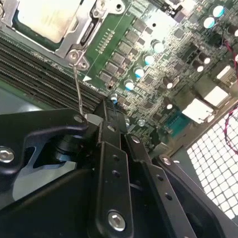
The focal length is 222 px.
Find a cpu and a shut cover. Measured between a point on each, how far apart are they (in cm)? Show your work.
Cpu: pixel (48, 11), depth: about 17.1 cm
Shut cover: pixel (84, 26), depth: about 17.7 cm
Difference in the image plane: about 3.0 cm
Depth difference = 17.7 - 17.1 = 0.6 cm
Distance = sqrt(difference in the image plane^2 + depth difference^2) = sqrt(3.0^2 + 0.6^2) = 3.1 cm
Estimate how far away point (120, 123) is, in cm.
13.6
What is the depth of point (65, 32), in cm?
18.0
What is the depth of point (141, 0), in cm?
17.0
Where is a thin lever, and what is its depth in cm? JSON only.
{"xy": [79, 89], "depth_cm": 21.0}
